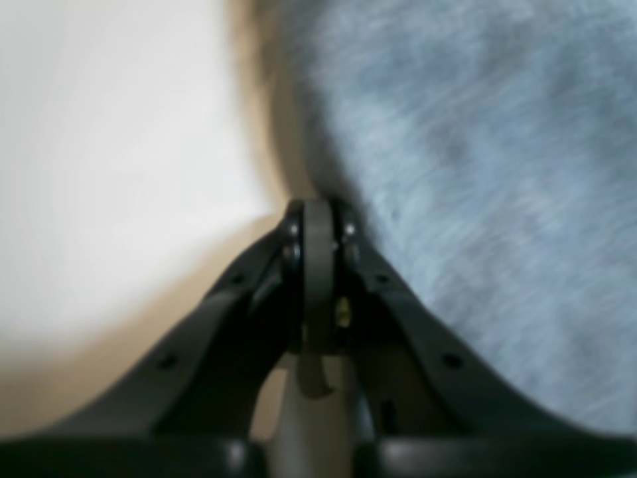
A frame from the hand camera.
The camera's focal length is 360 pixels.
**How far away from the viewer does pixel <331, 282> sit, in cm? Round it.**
Roughly 10 centimetres from the viewpoint.

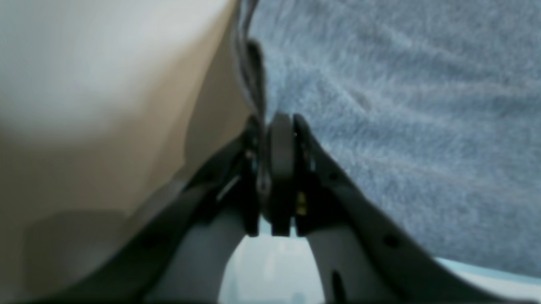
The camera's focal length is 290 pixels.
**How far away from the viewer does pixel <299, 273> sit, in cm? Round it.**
Roughly 17 centimetres from the viewpoint.

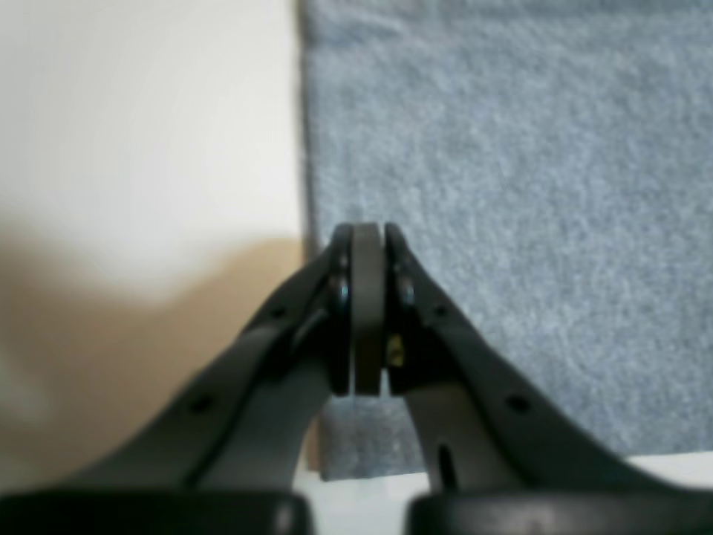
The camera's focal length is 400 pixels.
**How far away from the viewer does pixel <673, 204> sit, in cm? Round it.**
Roughly 14 centimetres from the viewpoint.

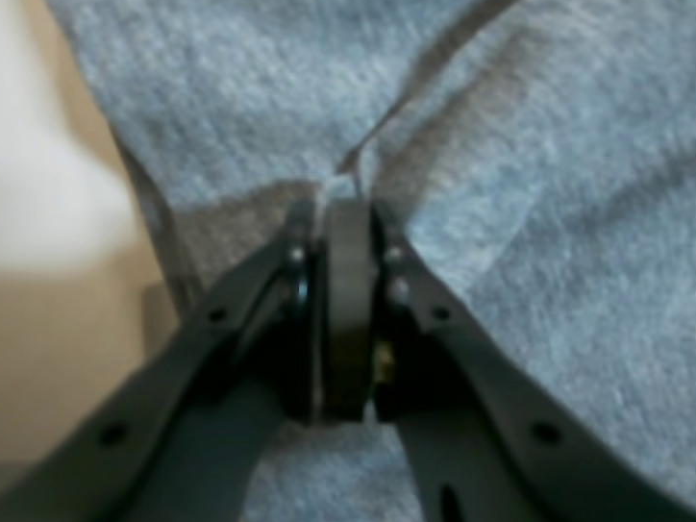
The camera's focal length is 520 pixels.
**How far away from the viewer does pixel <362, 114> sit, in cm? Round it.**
Roughly 14 centimetres from the viewpoint.

